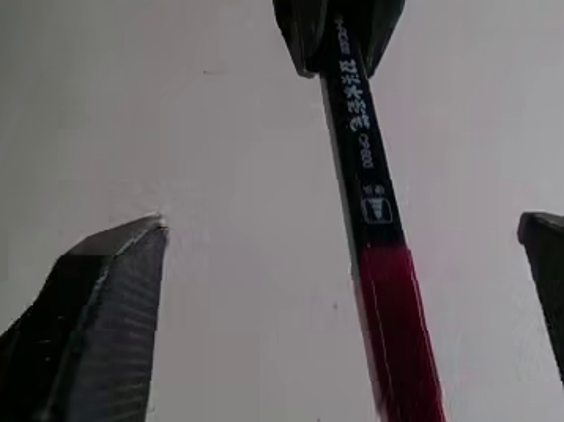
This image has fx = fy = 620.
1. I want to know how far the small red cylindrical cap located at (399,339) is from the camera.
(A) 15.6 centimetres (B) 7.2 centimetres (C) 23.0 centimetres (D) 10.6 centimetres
D
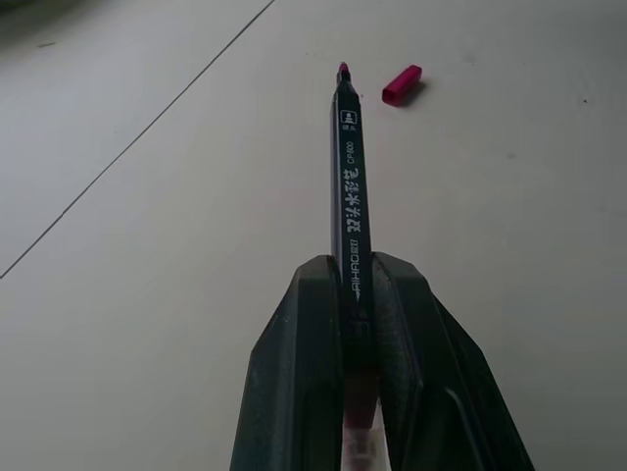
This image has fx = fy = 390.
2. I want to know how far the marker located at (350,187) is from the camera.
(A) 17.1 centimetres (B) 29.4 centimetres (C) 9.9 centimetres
C
